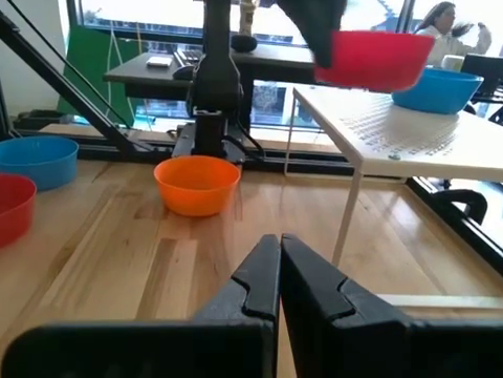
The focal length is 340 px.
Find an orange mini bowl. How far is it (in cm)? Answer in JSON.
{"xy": [197, 179], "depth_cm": 52.0}
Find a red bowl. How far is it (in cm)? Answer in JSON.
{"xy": [379, 58], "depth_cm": 29.9}
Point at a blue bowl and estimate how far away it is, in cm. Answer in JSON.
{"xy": [439, 95], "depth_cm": 43.9}
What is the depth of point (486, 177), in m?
0.28
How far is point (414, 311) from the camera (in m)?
0.34
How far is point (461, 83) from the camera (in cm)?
42.9
